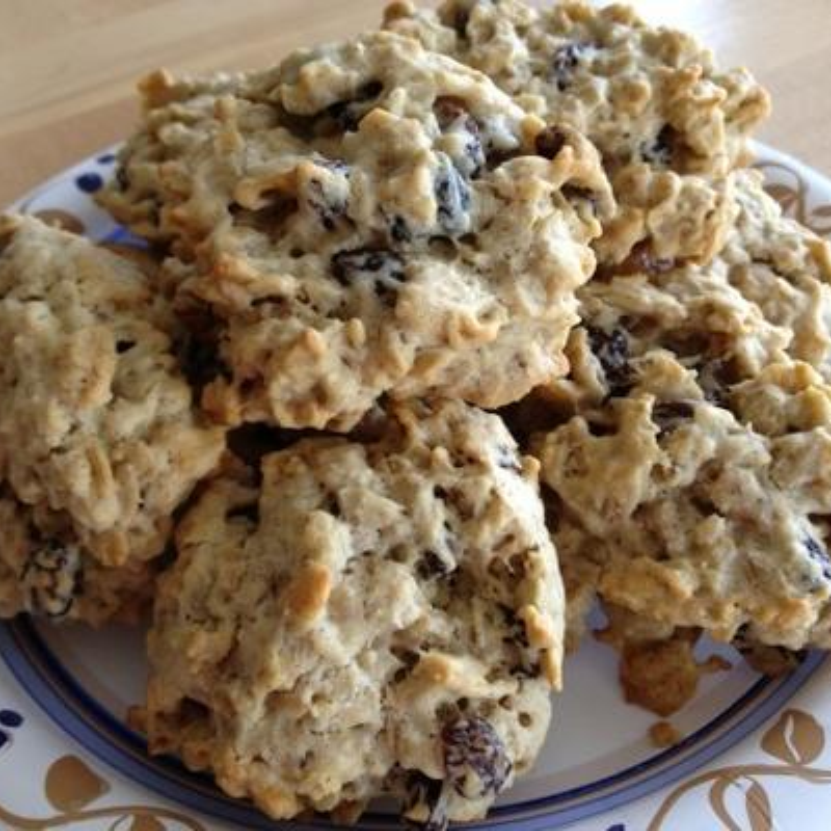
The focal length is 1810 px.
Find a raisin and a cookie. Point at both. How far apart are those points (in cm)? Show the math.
Raisin: at (474, 757), depth ~ 27.6 cm
Cookie: at (362, 229), depth ~ 28.8 cm
Difference in the image plane ~ 8.4 cm
Depth difference = 28.8 - 27.6 = 1.2 cm
Total distance = sqrt(difference in the image plane**2 + depth difference**2) = sqrt(8.4**2 + 1.2**2) = 8.5 cm
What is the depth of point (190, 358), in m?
0.30
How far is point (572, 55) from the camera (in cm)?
33.5
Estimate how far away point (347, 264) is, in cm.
28.6
